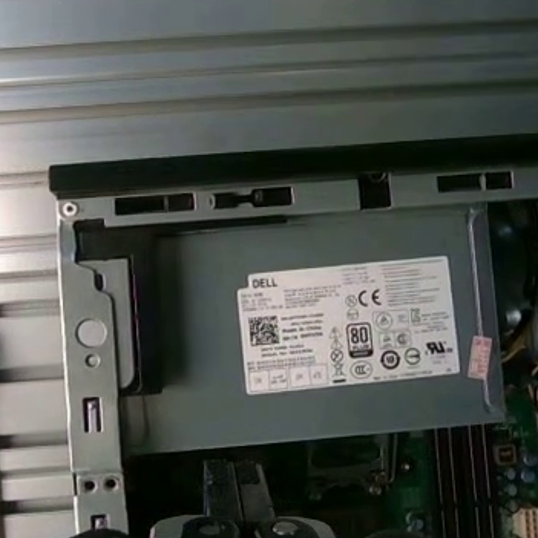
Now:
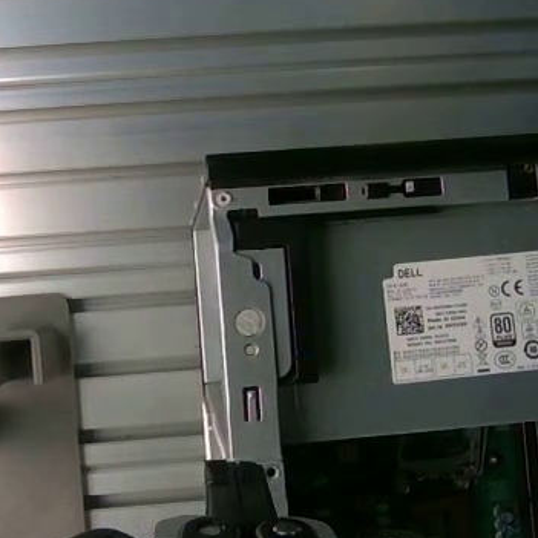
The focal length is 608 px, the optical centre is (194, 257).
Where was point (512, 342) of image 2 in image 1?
[369, 352]
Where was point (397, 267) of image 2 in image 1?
[252, 277]
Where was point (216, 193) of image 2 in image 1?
[63, 204]
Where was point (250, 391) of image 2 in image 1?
[91, 402]
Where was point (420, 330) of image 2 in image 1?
[275, 340]
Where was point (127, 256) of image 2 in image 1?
[43, 262]
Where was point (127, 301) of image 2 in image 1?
[42, 306]
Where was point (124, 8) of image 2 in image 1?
[42, 13]
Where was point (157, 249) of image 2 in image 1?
hidden
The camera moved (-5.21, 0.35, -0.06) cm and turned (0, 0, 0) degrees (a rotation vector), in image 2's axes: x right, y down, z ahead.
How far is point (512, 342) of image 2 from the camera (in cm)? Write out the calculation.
Same point in image 1: (369, 352)
Lens distortion: small
Corrected for the turn = (369, 352) rotated by (0, 0, 0) degrees = (369, 352)
Shift in x = 369 − 512 = -143 px
Pixels from centre = 369 − 194 = 175 px
Depth = (focal length × move right − pixels from centre × move ahead) / shift = (608 × (-5.21) − 175 × (-0.06)) / (-143) = (-3167.68 − (-10.5)) / (-143) = -3157.18 / (-143) = 22.1 cm
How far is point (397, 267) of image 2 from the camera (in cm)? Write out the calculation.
Same point in image 1: (252, 277)
Lens distortion: small
Corrected for the turn = (252, 277) rotated by (0, 0, 0) degrees = (252, 277)
Shift in x = 252 − 397 = -145 px
Pixels from centre = 252 − 194 = 58 px
Depth = (focal length × move right − pixels from centre × move ahead) / shift = (608 × (-5.21) − 58 × (-0.06)) / (-145) = (-3167.68 − (-3.48)) / (-145) = -3164.2 / (-145) = 21.8 cm
